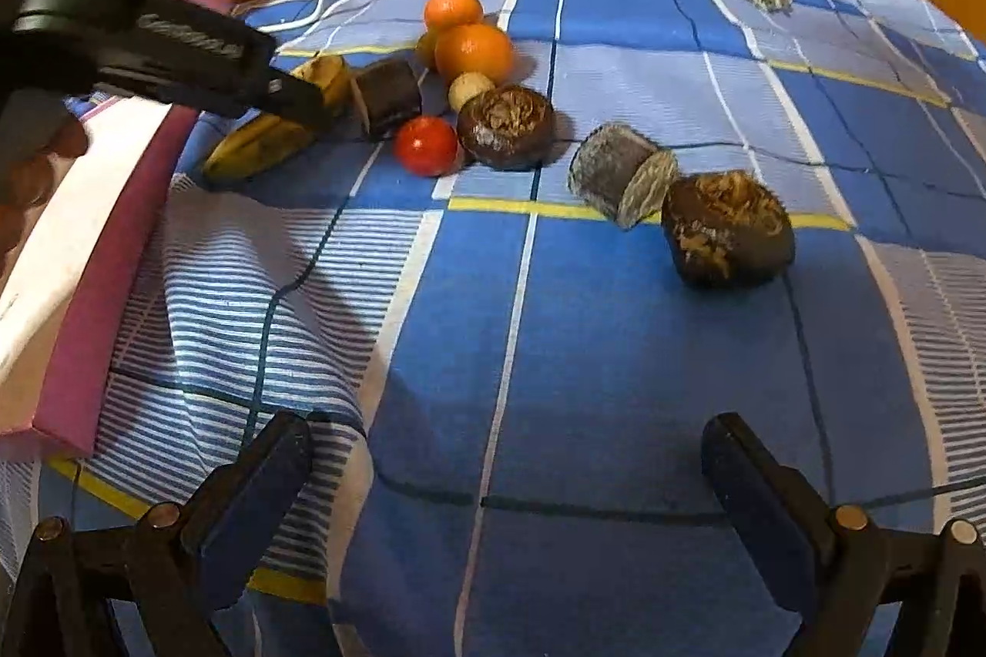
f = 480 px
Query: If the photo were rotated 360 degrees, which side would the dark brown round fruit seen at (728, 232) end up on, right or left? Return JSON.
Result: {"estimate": "right"}
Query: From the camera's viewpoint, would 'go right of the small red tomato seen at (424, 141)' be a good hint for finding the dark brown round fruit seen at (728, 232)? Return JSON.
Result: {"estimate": "yes"}
